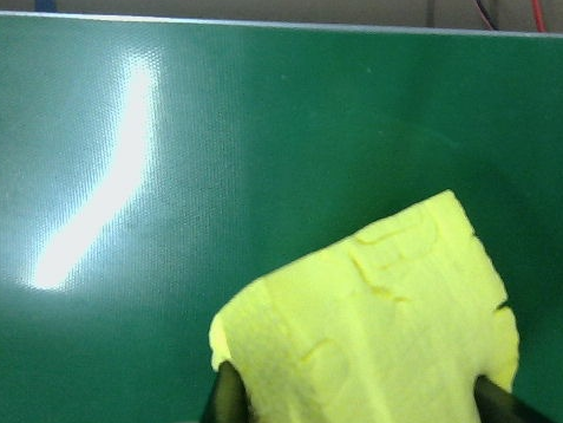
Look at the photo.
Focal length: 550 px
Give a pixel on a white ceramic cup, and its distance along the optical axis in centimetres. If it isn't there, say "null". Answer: null
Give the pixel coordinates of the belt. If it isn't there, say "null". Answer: <288, 151>
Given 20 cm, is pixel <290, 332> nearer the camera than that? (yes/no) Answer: yes
